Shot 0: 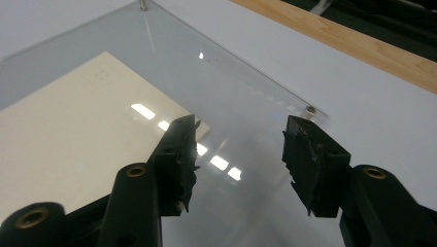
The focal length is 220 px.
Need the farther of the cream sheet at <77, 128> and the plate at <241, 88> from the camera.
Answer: The plate
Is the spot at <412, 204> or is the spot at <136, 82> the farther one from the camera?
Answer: The spot at <136, 82>
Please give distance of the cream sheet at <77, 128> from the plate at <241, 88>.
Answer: Approx. 138 mm
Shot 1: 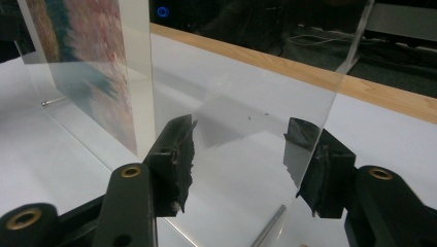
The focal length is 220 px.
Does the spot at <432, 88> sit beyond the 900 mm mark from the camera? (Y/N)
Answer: Y
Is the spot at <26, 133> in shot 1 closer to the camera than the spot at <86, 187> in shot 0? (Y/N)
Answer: N
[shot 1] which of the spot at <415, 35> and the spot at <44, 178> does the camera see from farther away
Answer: The spot at <415, 35>
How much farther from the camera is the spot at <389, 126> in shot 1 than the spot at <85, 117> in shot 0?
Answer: 69 mm
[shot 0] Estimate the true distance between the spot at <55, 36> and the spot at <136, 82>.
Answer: Approx. 110 mm
